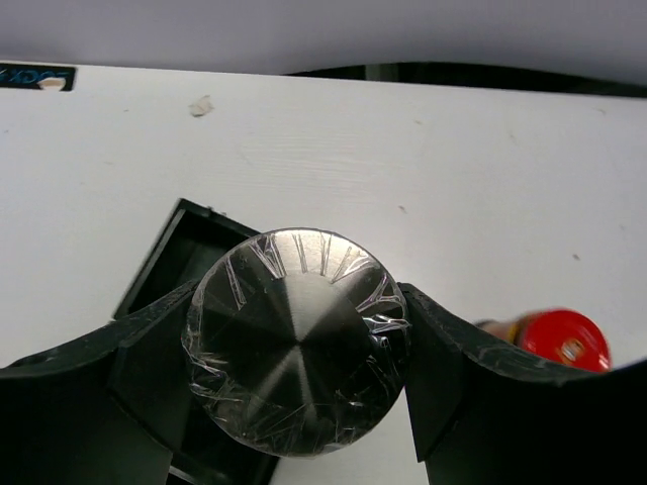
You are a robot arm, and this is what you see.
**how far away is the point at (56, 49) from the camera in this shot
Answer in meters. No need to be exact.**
0.46 meters

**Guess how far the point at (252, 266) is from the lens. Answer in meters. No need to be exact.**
0.12 meters

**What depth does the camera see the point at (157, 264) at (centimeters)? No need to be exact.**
34 centimeters

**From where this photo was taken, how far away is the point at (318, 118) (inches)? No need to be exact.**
19 inches

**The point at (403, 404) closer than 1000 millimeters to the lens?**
yes

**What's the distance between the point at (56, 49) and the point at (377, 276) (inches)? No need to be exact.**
21 inches

